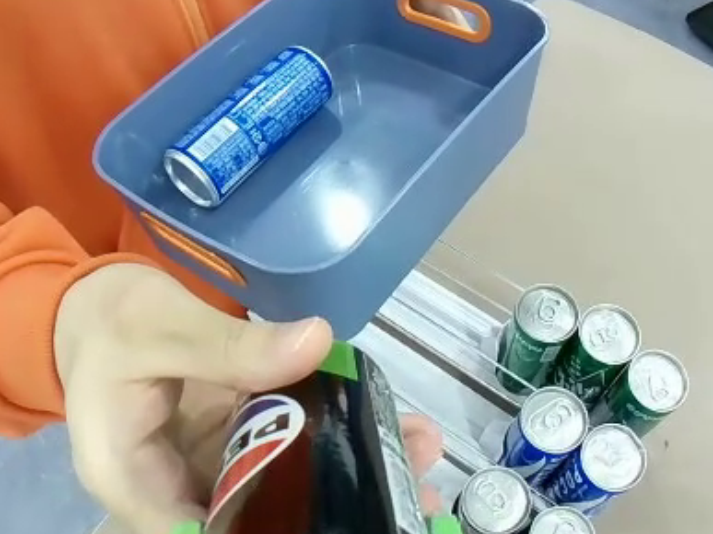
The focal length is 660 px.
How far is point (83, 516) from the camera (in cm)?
152.9
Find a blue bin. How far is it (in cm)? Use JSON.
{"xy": [343, 210], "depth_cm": 45.8}
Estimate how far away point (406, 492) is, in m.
0.132
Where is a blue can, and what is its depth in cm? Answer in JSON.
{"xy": [257, 118], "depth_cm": 43.9}
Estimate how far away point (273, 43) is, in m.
0.469
